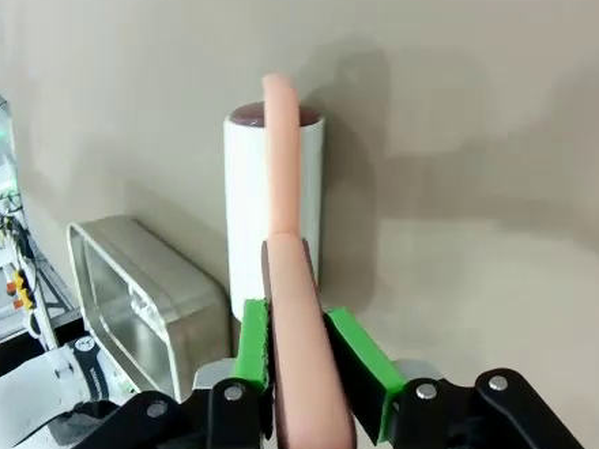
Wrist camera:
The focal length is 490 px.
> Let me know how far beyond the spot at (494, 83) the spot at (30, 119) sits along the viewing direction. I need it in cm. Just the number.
48.4
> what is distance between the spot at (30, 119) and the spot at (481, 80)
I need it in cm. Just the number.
67.9
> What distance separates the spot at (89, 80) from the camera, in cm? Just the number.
43.7
